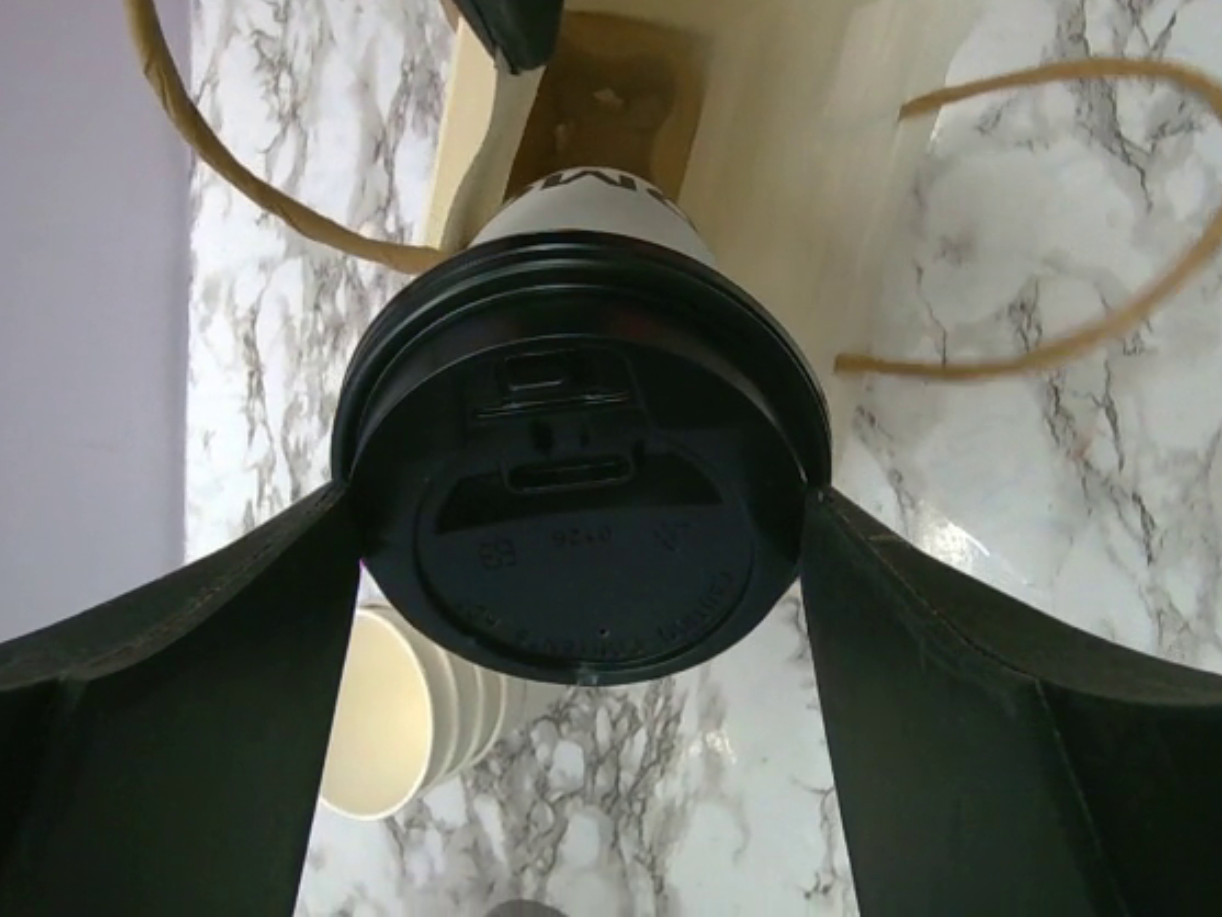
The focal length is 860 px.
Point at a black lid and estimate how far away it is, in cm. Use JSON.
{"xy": [582, 435], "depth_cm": 13.2}
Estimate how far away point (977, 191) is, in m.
0.401
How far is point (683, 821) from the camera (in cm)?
46.0
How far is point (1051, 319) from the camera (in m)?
0.385
